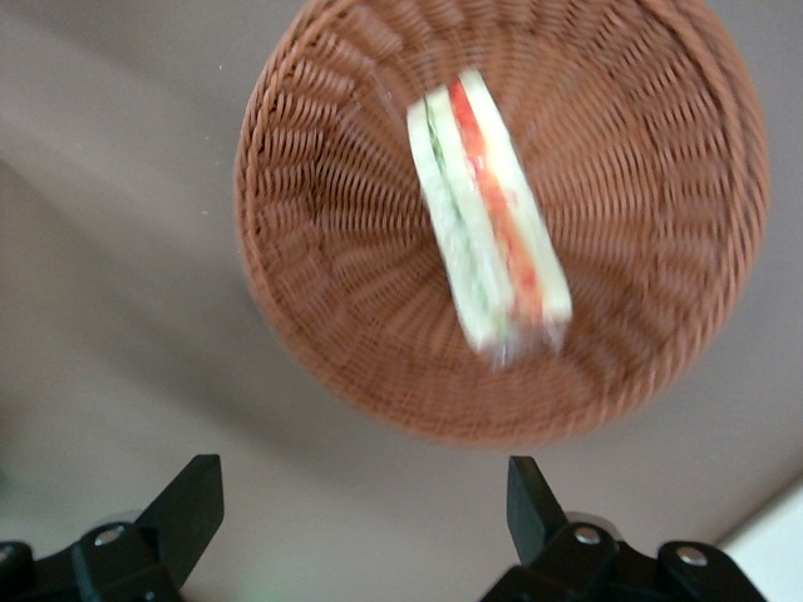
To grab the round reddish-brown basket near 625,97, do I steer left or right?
right
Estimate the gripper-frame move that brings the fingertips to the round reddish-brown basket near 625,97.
right: 0.139 metres, up: 0.152 metres, forward: 0.139 metres
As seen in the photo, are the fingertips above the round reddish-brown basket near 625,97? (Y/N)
N
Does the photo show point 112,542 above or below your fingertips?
below
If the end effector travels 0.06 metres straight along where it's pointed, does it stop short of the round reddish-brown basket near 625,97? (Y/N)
Y
